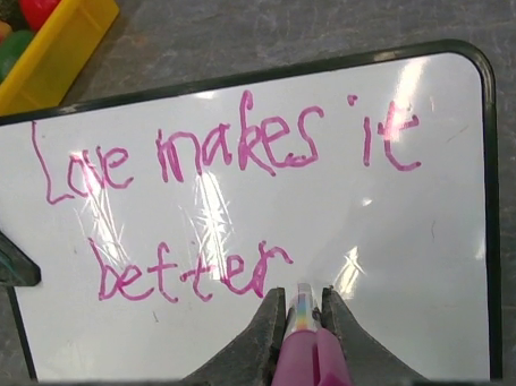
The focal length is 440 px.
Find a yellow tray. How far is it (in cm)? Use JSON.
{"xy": [44, 71], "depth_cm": 47.6}
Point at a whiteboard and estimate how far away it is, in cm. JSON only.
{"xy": [160, 207], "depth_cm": 24.5}
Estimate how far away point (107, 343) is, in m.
0.277
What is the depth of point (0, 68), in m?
0.473
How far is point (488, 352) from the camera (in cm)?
21.5
